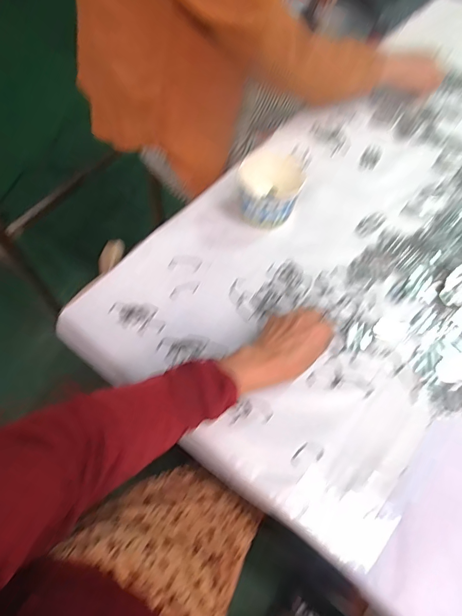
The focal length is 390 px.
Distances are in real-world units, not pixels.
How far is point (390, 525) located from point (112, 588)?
0.29 meters

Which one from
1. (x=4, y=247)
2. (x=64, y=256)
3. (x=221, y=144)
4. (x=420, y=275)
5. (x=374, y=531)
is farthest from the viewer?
(x=64, y=256)

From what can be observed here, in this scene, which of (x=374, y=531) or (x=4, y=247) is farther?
(x=4, y=247)

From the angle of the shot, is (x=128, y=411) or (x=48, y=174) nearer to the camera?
(x=128, y=411)

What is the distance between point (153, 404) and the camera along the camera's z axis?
36.2 cm

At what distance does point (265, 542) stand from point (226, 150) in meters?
1.03

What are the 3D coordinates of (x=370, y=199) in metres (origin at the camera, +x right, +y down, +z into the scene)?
(0.232, -0.180, 0.655)

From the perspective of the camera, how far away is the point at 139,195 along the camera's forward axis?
179.4 centimetres

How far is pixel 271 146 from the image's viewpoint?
688mm

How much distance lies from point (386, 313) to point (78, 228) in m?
1.51

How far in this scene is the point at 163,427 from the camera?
37.2 centimetres

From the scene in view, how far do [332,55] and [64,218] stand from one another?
135.3 cm

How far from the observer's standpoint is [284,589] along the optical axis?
1.02 meters

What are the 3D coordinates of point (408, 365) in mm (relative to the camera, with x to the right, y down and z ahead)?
(229, 74, 507)

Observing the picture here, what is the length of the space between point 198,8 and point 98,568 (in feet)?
2.32

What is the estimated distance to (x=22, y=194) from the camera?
1.66 m

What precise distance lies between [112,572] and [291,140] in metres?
0.68

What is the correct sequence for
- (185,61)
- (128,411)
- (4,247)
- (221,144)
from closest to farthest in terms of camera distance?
1. (128,411)
2. (185,61)
3. (221,144)
4. (4,247)

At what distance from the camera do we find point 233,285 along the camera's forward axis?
0.55 m

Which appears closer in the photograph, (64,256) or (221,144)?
(221,144)

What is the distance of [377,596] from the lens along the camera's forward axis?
389 millimetres

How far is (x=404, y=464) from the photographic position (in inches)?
17.59

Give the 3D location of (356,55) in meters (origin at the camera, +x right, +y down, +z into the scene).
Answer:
(0.205, -0.413, 0.642)
